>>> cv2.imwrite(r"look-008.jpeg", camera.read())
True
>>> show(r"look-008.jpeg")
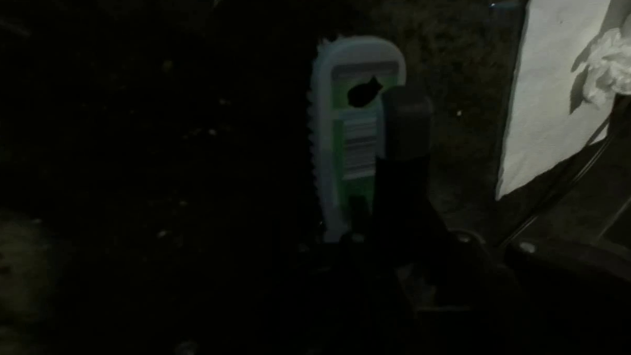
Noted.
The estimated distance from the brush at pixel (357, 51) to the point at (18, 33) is 11 centimetres.
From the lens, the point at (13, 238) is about 14 centimetres away.
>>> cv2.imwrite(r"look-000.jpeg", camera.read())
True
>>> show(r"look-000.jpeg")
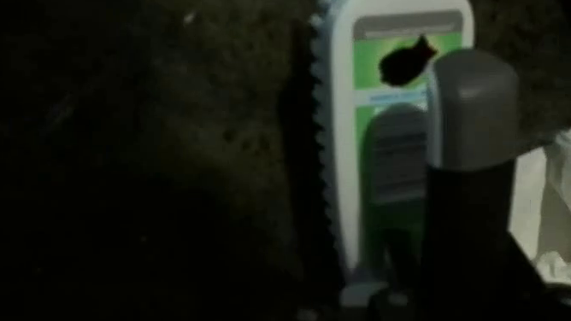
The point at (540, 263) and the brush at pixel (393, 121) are 15 centimetres apart.
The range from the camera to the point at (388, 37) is 15 centimetres.
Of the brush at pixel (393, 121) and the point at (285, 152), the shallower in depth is the brush at pixel (393, 121).
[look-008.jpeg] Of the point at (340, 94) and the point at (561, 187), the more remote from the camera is the point at (561, 187).
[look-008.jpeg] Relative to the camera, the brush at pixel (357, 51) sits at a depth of 15 centimetres.
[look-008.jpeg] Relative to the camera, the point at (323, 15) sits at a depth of 16 centimetres.
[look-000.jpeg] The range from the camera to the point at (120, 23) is 17 centimetres.
